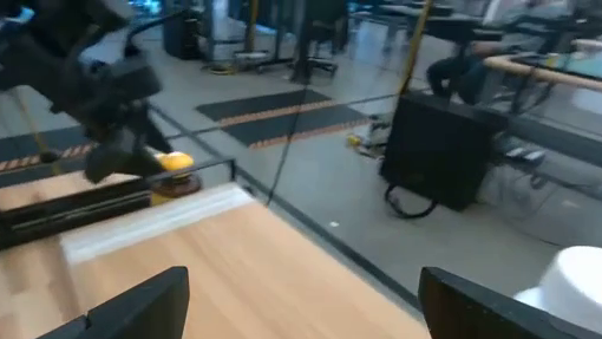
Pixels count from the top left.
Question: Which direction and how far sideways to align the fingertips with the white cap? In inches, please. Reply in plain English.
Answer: I need to move sideways to line up with the white cap, and the move is 4.7 inches right.

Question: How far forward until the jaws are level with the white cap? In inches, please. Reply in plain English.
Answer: Along where the gripper points, the separation between its tips and the white cap is 1.4 inches.

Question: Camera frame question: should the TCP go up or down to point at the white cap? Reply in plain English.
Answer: In this camera frame, the fingers aim at the white cap once they move down.

